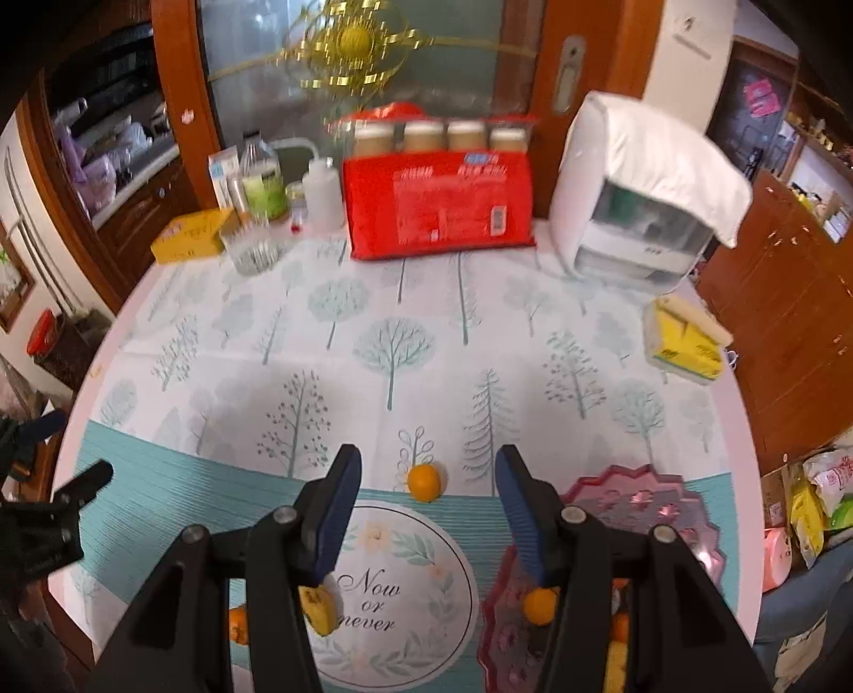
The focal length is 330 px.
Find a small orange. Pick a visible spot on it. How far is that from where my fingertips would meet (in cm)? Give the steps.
Where the fingertips would meet: at (430, 456), depth ~ 12.9 cm
Small orange: at (425, 480), depth ~ 28.1 cm
Ahead = object depth - fingertip depth = 28.1 - 12.9 = 15.2 cm
Right of the fingertips ~ -0.3 cm
Down from the fingertips ~ 6.6 cm
Distance = sqrt(ahead**2 + right**2 + down**2) = sqrt(15.2**2 + (-0.3)**2 + 6.6**2) = 16.6 cm
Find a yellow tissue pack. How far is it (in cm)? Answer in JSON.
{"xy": [191, 236], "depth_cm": 45.0}
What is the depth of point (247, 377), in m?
0.358
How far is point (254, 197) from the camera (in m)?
0.458
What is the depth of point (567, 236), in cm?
43.3
